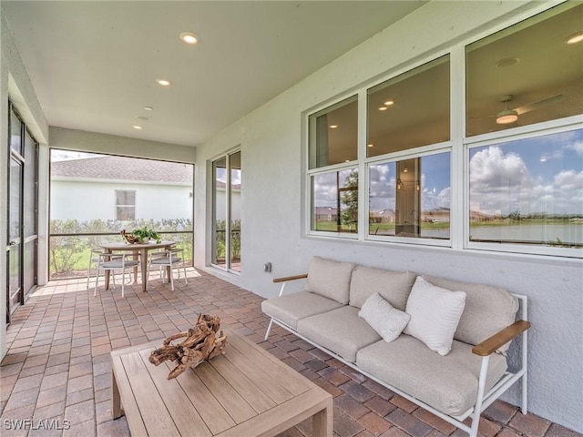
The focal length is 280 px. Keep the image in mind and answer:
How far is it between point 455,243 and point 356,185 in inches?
47.2

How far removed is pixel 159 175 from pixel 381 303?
23.8 feet

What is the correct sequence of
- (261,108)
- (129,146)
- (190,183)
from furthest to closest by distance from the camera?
(190,183) → (129,146) → (261,108)

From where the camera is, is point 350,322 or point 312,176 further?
point 312,176

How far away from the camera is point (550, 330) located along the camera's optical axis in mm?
1706

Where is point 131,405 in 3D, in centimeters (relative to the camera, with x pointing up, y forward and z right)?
(-83, 125, -71)

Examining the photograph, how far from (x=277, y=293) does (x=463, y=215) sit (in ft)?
8.66

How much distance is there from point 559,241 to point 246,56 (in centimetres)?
308

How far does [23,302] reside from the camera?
395 cm

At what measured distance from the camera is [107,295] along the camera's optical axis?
14.6ft

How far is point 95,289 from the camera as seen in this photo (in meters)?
4.62

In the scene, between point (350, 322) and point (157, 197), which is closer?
point (350, 322)

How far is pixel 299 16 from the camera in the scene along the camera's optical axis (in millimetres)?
2377

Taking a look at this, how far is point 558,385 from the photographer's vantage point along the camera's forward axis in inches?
65.9

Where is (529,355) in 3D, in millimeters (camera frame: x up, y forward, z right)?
(-870, 1786, 1511)

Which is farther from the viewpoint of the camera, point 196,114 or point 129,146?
point 129,146

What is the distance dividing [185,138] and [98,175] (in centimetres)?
274

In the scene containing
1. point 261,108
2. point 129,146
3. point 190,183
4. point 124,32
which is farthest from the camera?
point 190,183

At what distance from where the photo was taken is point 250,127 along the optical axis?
467 cm

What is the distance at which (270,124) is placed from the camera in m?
4.19

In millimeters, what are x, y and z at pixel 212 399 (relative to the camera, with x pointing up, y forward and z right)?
(-838, 1306, -365)

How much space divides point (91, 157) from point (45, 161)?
106 centimetres

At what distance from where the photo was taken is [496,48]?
2061 millimetres
